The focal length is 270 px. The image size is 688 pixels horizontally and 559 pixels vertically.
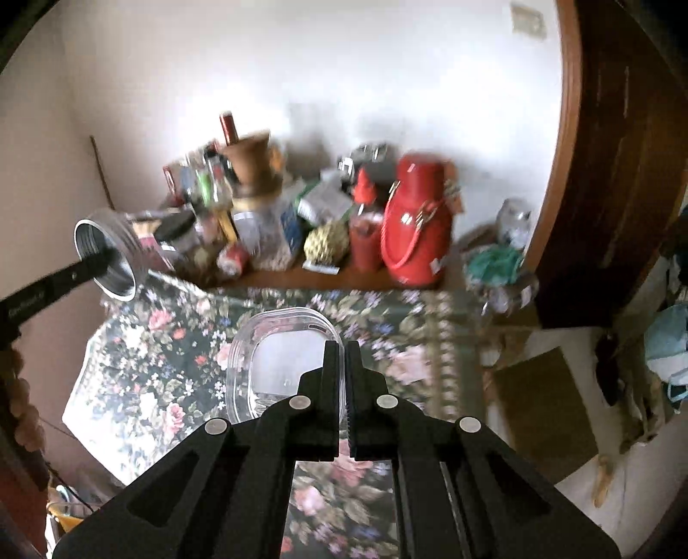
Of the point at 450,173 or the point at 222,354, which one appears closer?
the point at 222,354

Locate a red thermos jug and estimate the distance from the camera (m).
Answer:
(415, 219), 0.321 m

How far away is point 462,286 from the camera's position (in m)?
0.392

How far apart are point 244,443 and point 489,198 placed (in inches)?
30.23

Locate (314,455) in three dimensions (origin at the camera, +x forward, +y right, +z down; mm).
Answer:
(66, -6, 50)

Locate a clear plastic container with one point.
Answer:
(275, 366)

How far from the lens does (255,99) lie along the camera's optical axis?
0.518 meters

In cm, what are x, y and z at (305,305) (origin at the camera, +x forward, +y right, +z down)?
(40.8, -4.7, 3.3)

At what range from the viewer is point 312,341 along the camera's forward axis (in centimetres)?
14.1

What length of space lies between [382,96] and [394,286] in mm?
436

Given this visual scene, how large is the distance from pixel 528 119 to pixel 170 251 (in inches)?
33.34

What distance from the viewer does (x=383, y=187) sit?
0.374m

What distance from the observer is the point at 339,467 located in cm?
24.3

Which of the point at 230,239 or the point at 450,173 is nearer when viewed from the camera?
the point at 230,239

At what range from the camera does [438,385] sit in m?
0.293

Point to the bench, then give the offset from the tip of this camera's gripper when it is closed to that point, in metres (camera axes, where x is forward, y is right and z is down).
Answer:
[327, 277], offset (0.328, -0.016, -0.047)

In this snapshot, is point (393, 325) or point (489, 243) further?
point (489, 243)

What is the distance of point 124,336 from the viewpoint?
0.419 metres

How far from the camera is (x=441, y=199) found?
307 mm

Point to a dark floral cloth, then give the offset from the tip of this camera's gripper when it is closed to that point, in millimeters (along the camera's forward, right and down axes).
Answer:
(181, 344), offset (264, -268, 68)
